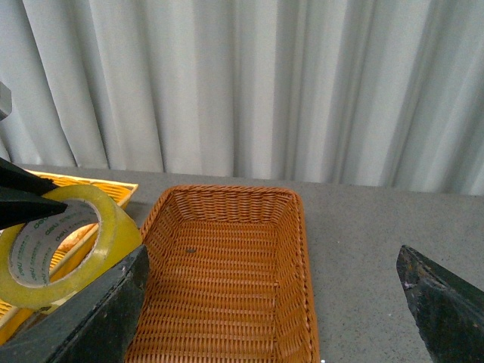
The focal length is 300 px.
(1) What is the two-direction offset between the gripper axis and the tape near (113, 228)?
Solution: Left by 111 mm and down by 79 mm.
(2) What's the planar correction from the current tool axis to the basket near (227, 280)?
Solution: Left by 30 mm and down by 266 mm.
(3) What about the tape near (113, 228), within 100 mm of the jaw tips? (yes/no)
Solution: No.
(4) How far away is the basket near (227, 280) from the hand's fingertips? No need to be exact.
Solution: About 353 mm.
